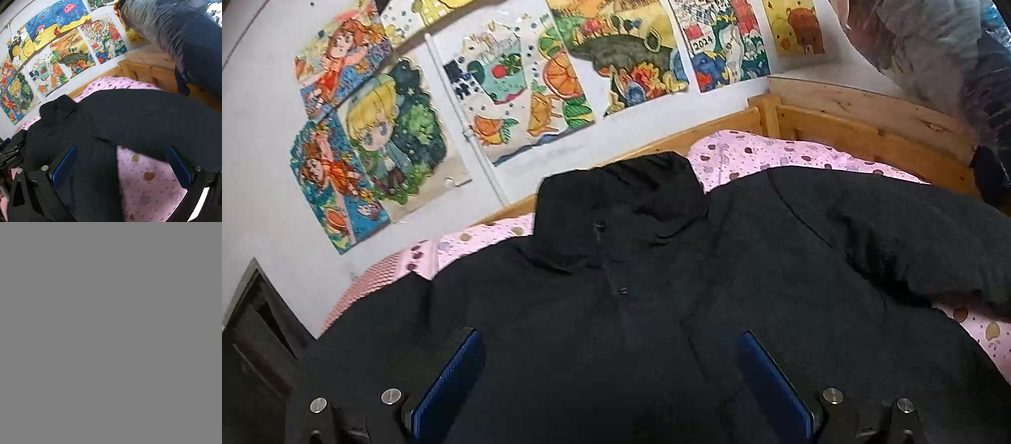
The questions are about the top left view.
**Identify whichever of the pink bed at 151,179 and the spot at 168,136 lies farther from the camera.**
the spot at 168,136

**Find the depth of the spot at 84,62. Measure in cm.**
72.4 centimetres

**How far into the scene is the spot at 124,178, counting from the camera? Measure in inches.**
5.6 inches

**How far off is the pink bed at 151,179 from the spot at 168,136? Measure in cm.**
7.4 centimetres

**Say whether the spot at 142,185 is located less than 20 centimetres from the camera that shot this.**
yes

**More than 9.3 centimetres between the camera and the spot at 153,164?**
yes

